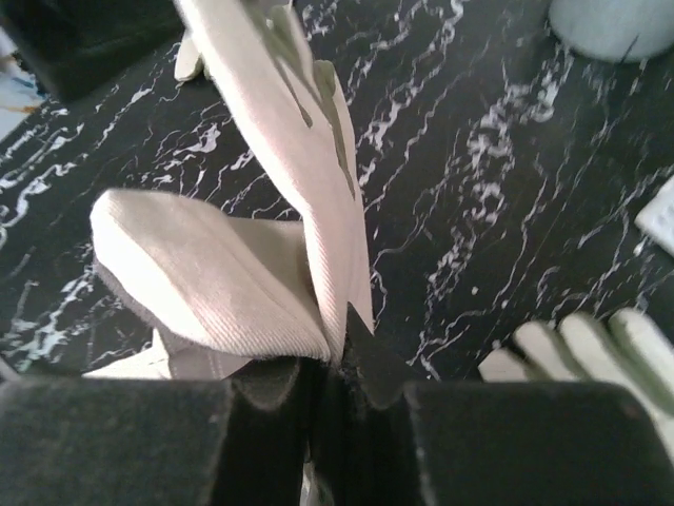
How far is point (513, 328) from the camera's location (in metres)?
0.341

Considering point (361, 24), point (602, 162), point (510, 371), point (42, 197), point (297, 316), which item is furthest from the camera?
point (361, 24)

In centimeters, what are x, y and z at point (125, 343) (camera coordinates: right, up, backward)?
(-19.5, -7.9, -37.8)

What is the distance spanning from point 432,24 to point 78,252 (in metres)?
0.471

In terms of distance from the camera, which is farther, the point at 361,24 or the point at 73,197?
the point at 361,24

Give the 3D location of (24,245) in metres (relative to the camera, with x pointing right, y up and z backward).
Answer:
(-0.333, 0.013, -0.434)

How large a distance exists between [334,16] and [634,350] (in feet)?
1.581

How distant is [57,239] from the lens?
432 mm

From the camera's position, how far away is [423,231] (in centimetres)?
38.5

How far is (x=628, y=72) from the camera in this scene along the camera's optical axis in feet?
1.400

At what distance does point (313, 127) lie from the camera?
4.86 inches

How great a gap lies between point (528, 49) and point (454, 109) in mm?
118

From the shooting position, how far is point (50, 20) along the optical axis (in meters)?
0.125

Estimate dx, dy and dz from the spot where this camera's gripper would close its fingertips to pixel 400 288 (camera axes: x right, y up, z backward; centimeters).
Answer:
(5.8, -0.8, -21.7)

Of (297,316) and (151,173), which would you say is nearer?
(297,316)

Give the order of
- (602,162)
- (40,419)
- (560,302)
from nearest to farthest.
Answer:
1. (40,419)
2. (560,302)
3. (602,162)

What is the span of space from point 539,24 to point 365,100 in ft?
0.726

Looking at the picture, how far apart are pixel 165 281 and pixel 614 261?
0.384 metres

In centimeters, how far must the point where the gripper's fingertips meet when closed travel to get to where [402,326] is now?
21.5

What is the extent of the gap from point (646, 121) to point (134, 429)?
0.510 meters

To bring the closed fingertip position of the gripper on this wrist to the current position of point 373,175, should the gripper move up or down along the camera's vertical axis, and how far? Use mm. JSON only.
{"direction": "up", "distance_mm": 102}

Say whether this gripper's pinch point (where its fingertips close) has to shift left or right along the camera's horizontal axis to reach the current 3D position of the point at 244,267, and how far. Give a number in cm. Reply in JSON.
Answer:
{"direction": "left", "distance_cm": 1.9}

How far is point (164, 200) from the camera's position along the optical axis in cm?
9.1

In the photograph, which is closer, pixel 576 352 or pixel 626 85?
pixel 576 352

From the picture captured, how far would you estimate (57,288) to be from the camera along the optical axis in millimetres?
409

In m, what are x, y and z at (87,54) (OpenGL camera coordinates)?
(-0.079, 0.064, -0.129)

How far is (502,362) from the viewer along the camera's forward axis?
0.318 meters
